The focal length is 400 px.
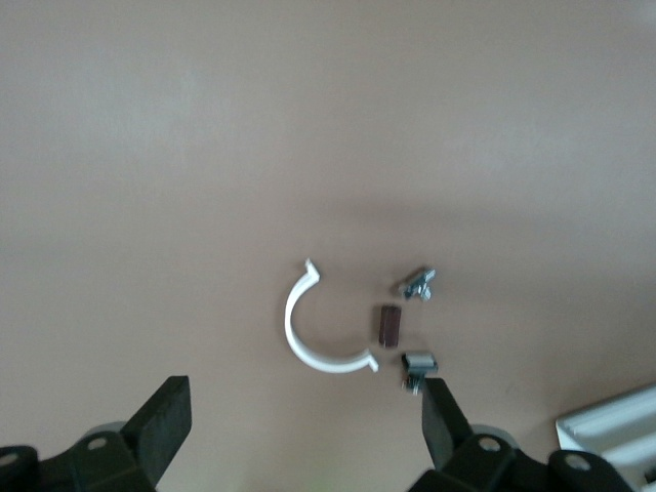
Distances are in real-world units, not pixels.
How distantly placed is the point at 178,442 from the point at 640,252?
753mm

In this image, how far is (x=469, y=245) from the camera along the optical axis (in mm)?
605

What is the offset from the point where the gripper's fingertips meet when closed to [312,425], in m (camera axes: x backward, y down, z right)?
(-0.481, 0.224, -0.021)

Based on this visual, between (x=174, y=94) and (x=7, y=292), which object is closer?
(x=174, y=94)

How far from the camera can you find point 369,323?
0.616 metres

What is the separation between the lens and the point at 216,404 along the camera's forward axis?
2.028 ft

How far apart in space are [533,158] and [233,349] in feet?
1.745

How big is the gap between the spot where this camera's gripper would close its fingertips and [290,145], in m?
0.433

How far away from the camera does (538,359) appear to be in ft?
2.187

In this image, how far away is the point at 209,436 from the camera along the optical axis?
0.630 m

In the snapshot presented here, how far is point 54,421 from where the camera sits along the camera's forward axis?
59.5 cm

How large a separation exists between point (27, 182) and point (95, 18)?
8.93 inches

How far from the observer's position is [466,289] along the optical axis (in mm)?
622

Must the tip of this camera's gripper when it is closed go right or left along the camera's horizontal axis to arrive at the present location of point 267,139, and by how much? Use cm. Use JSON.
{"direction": "left", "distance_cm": 7.7}

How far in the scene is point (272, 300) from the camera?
0.590 m

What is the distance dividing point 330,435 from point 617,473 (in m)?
0.619

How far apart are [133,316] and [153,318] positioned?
2.7 centimetres

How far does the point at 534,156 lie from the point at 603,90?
0.134 m

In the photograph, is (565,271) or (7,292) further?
(565,271)

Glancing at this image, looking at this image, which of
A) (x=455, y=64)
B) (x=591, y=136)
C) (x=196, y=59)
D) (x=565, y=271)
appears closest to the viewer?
(x=196, y=59)

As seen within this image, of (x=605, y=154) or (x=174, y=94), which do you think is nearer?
(x=174, y=94)

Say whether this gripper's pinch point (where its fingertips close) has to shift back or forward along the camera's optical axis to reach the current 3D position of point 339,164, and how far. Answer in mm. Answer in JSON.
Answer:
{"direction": "forward", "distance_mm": 391}

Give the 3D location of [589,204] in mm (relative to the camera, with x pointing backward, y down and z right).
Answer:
(-613, -72, 402)

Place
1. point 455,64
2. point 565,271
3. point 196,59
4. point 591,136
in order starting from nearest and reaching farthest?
point 196,59
point 455,64
point 591,136
point 565,271

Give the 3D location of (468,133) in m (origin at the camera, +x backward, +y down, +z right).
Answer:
(-0.566, -0.167, 0.197)

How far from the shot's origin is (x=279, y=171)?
549 millimetres

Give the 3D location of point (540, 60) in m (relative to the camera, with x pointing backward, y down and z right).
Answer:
(-0.554, -0.267, 0.295)
